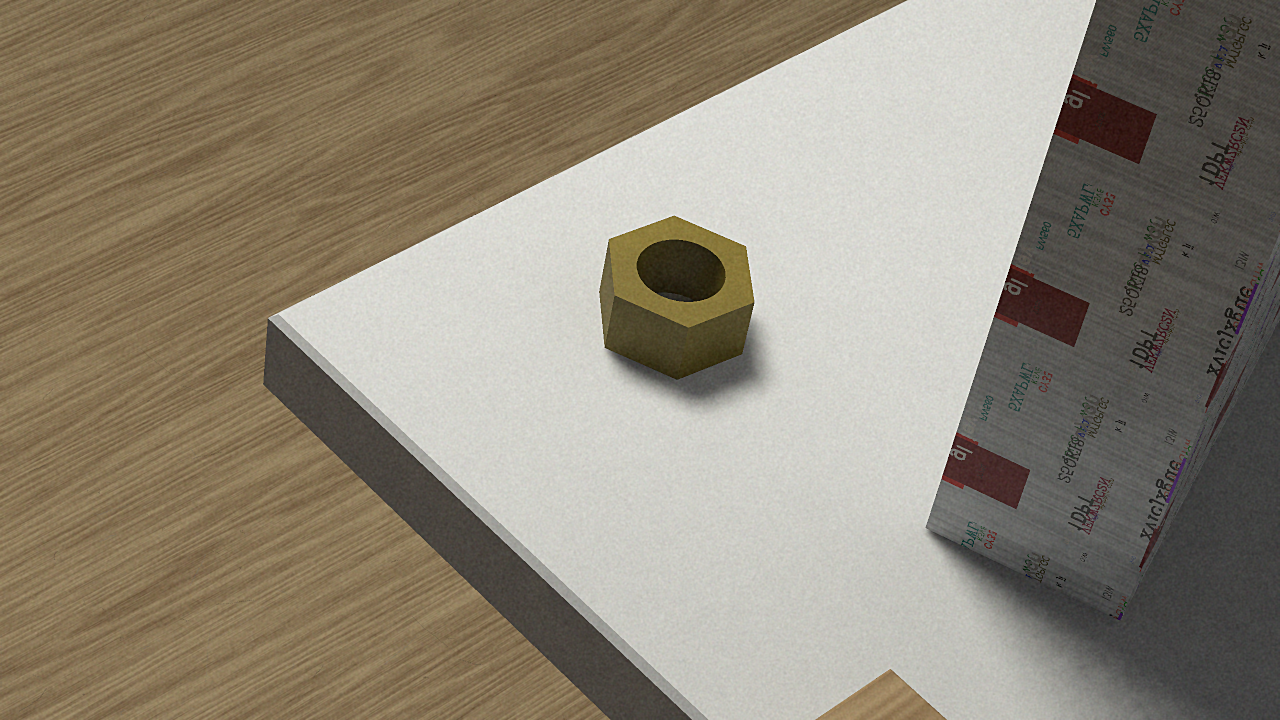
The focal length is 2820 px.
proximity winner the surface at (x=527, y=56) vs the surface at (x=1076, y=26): The surface at (x=1076, y=26).
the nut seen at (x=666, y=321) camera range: 76 cm.
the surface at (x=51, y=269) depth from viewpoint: 172 cm.
